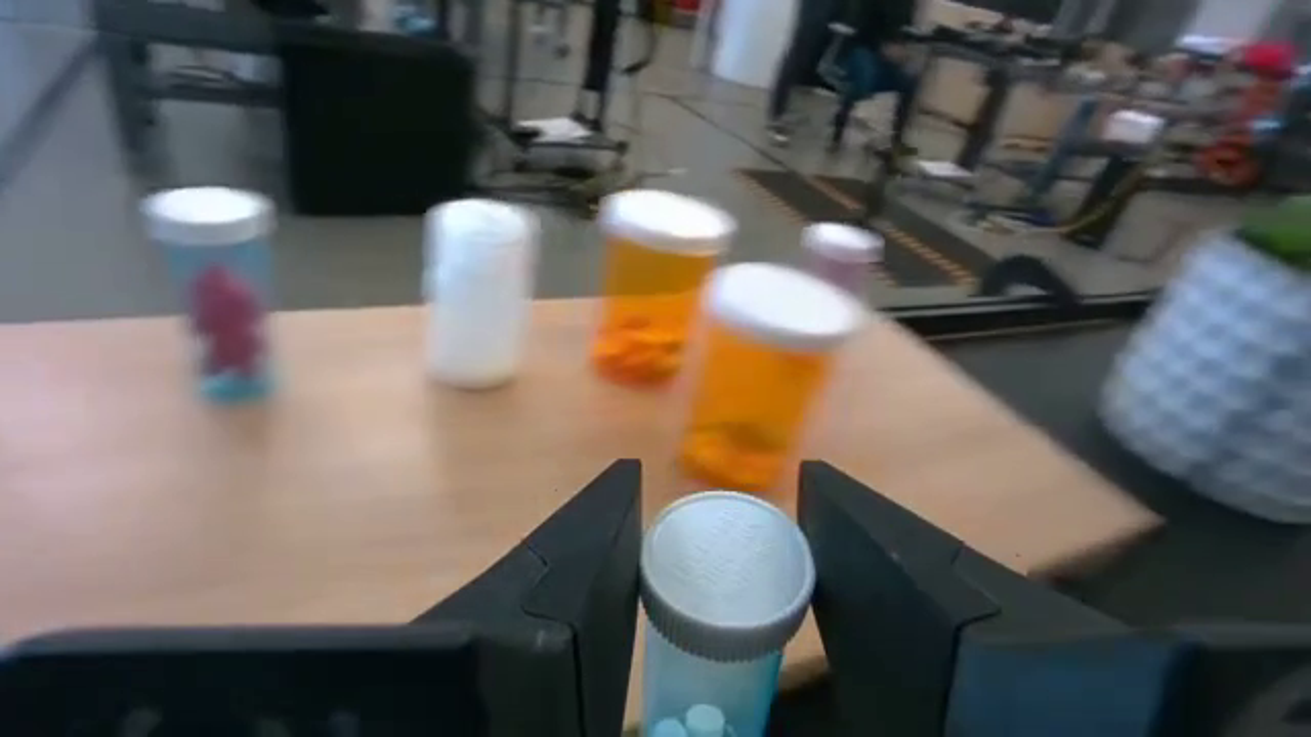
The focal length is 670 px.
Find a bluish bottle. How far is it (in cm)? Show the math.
Position in the image: (720, 613)
Edge pixels: (646, 614), (806, 614)
Size in pixels = 806 - 646 = 160 px
Actual size ≈ 2.2 cm
Distance = focal length * actual size / size in pixels = 670 * 2.2 / 160 = 9.2 cm
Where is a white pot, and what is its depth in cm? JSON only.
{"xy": [1234, 369], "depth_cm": 34.5}
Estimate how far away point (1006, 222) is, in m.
3.919
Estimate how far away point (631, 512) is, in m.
0.085
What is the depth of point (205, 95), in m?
2.414
